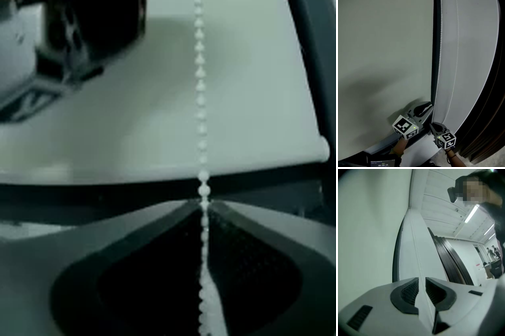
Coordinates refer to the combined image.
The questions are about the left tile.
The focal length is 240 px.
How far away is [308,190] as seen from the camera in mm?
215

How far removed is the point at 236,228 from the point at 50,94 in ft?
0.44

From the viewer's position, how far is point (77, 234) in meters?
0.08

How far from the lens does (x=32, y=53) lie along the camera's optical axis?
0.11 metres

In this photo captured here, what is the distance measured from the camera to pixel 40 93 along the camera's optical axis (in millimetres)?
135

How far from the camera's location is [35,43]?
0.11 m

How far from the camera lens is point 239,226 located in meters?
0.09

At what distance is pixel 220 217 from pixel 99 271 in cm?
5.2

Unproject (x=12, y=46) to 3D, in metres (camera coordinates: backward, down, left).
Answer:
(-0.107, -0.057, 0.085)

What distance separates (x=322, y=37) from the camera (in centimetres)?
16.5

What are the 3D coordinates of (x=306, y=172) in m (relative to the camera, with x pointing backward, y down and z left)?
(-0.212, 0.011, -0.130)

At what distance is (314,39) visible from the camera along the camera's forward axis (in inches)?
6.70

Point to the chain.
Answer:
(198, 3)

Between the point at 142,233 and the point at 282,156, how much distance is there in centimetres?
15.9
